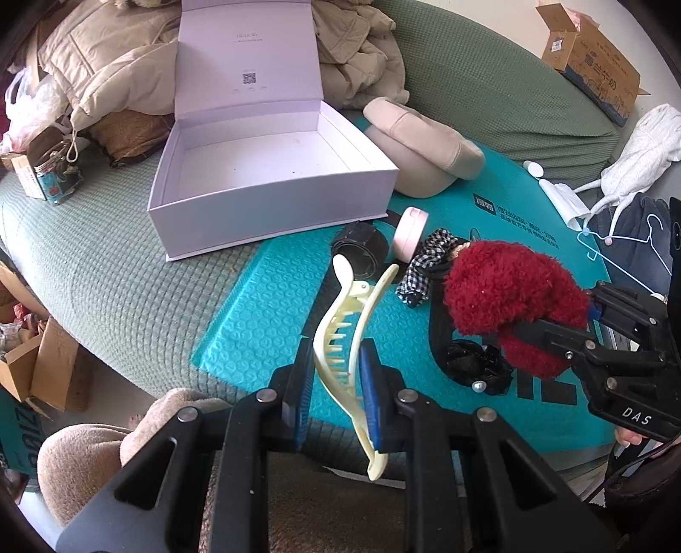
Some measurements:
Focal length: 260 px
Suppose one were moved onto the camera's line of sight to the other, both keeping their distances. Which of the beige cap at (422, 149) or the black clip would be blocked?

the beige cap

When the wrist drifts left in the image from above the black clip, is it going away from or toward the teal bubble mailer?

toward

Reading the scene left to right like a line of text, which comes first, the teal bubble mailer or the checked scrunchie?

the teal bubble mailer

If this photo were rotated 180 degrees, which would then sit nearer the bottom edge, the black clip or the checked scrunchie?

the checked scrunchie

